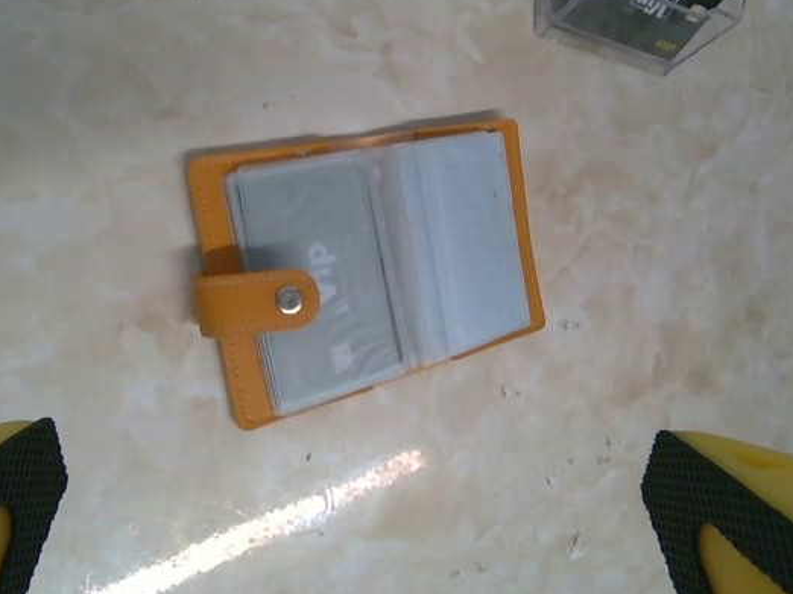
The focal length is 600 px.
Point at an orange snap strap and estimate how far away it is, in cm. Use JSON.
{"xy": [254, 303], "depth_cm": 20.7}
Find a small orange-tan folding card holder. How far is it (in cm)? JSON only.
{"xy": [363, 268], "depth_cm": 24.2}
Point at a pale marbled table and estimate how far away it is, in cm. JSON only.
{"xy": [56, 52], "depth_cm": 20.2}
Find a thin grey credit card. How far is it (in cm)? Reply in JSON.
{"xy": [322, 249], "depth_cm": 23.4}
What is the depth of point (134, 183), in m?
0.213
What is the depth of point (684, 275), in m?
0.356
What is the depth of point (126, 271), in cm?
21.0
